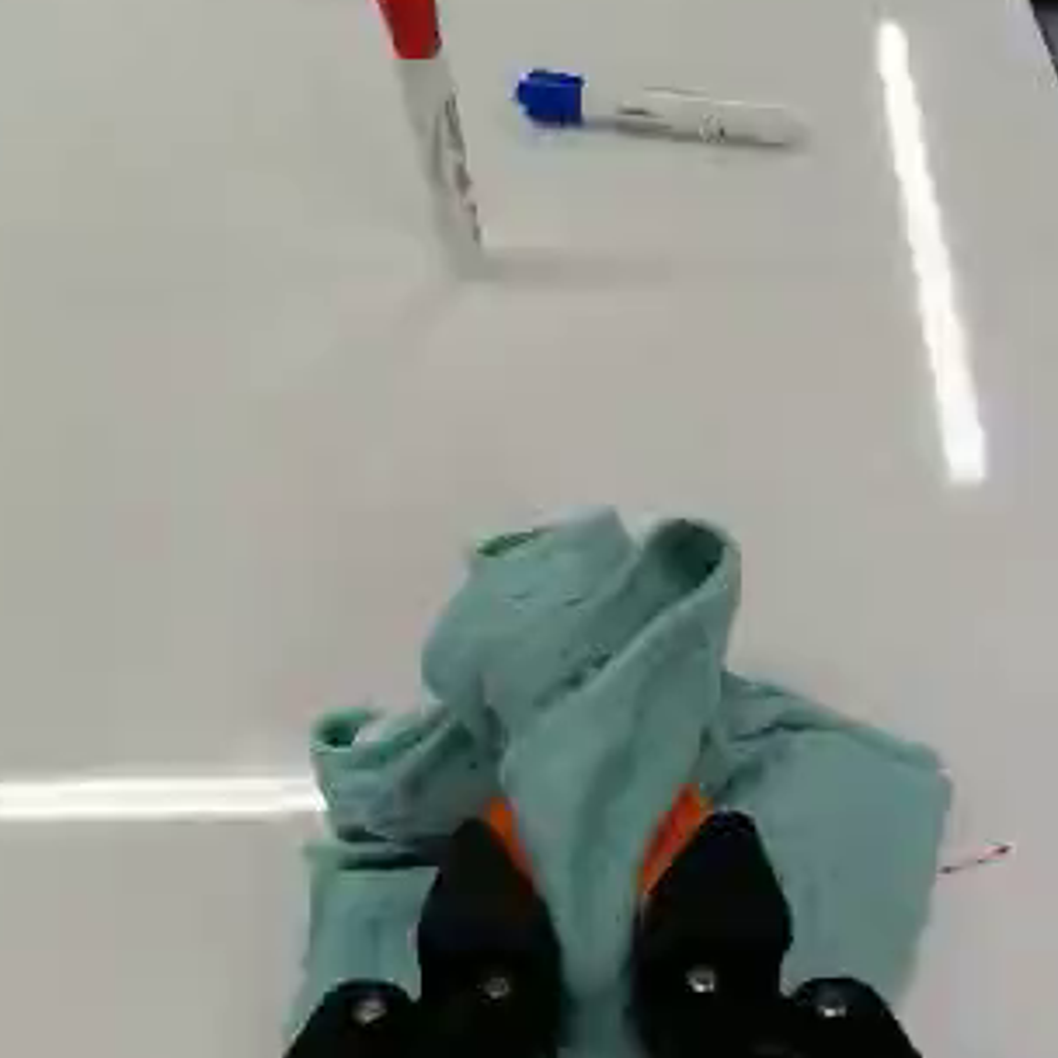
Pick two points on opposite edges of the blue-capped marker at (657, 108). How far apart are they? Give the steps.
Real size ≈ 12.6 cm
Edges: (515, 93), (803, 125)
Size in pixels = √((803 - 515)² + (125 - 93)²) = 290 px
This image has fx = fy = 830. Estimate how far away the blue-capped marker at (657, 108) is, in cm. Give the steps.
Distance = focal length · real size / size in pixels = 830 · 12.6 / 290 = 36.1 cm
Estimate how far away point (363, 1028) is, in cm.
12.0
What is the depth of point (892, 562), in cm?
30.0
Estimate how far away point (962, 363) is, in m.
0.328
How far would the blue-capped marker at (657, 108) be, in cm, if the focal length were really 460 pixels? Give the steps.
Distance = focal length · real size / size in pixels = 460 · 12.6 / 290 = 20.0 cm
